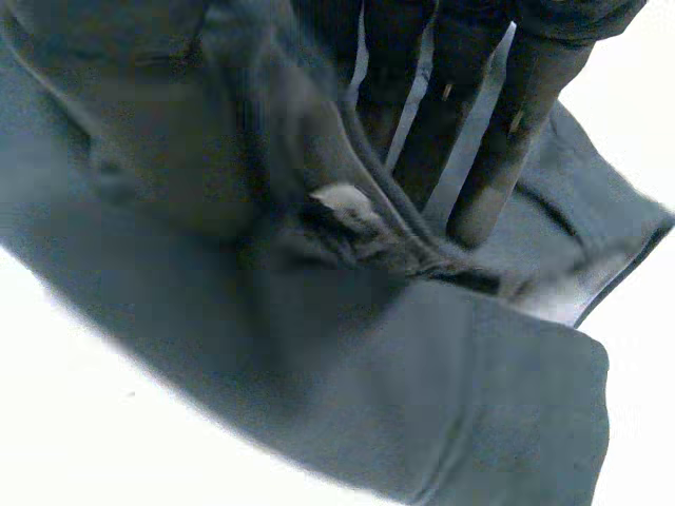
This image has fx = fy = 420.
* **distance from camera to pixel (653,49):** 19.8 inches
